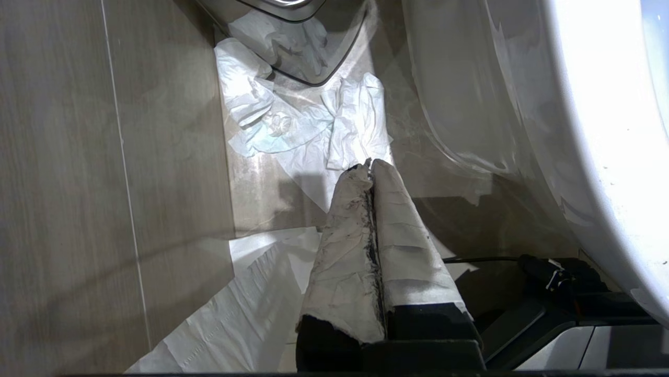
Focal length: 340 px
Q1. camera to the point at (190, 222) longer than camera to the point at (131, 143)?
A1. yes

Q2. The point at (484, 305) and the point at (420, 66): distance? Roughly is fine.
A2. 16 in

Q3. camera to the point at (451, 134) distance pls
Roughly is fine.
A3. 23 in

